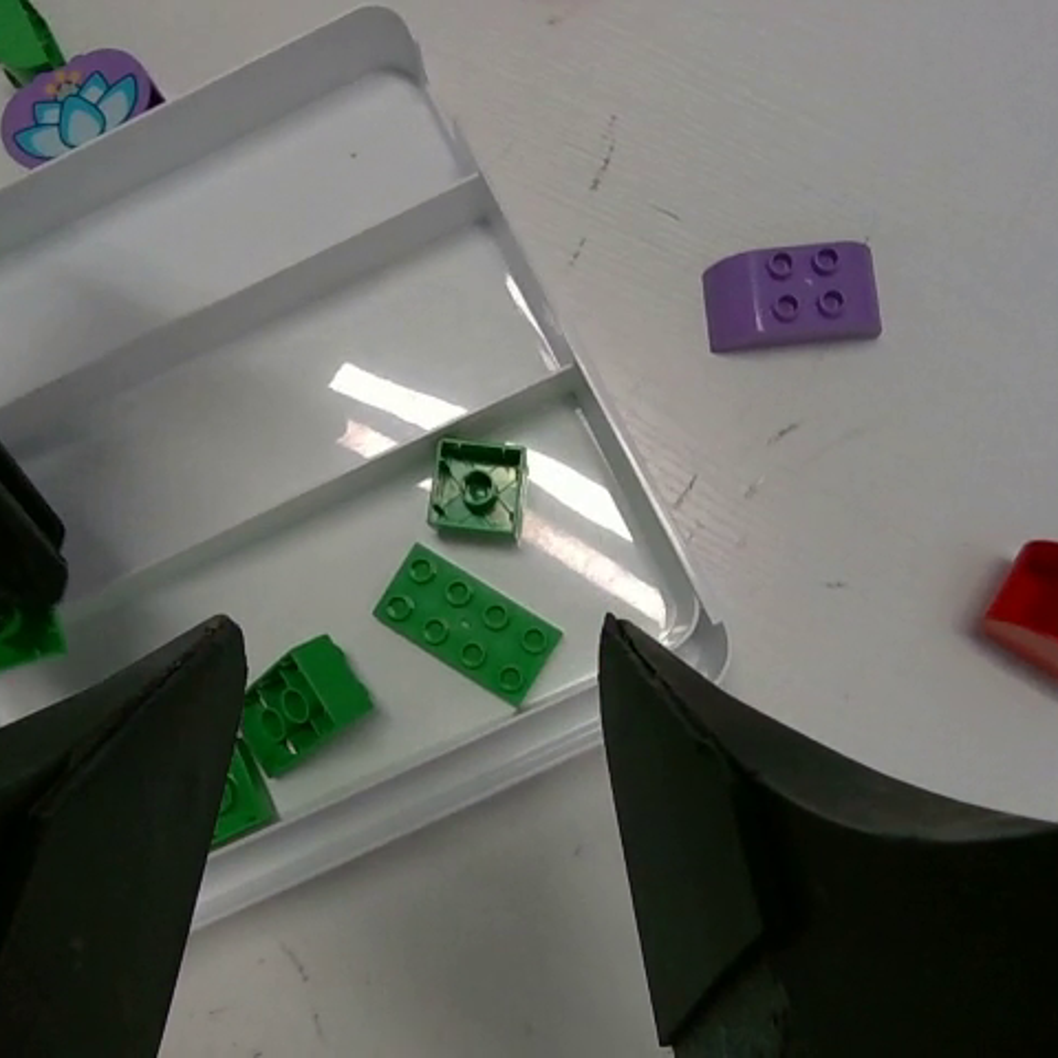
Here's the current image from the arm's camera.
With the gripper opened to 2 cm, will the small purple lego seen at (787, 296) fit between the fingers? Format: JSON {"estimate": false}
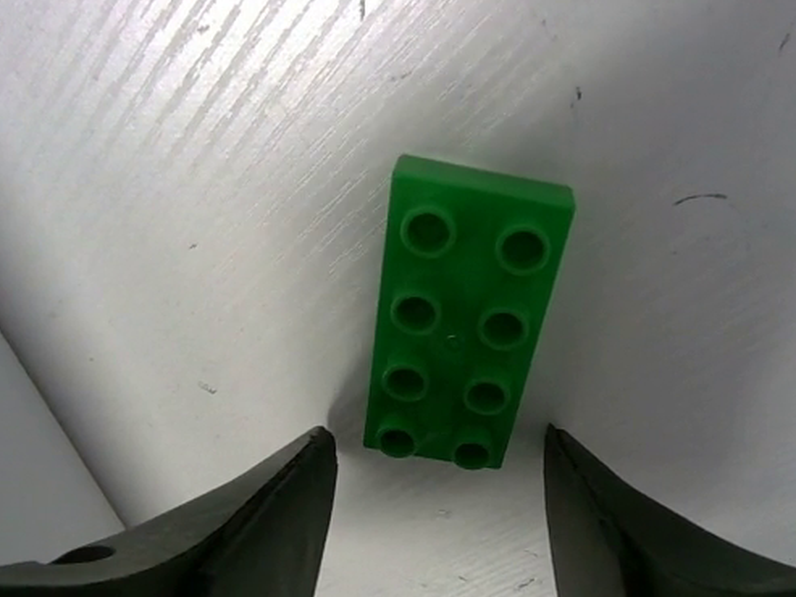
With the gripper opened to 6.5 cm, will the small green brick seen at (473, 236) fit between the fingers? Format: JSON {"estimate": true}
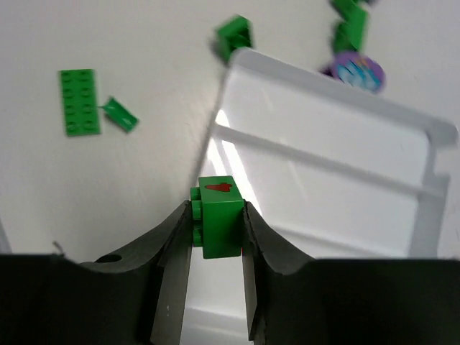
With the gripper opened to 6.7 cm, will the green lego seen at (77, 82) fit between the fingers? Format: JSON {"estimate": true}
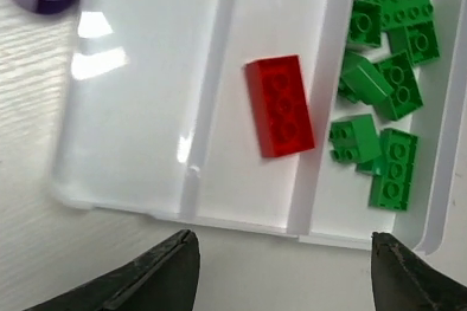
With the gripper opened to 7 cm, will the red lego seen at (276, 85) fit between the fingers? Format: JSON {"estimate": true}
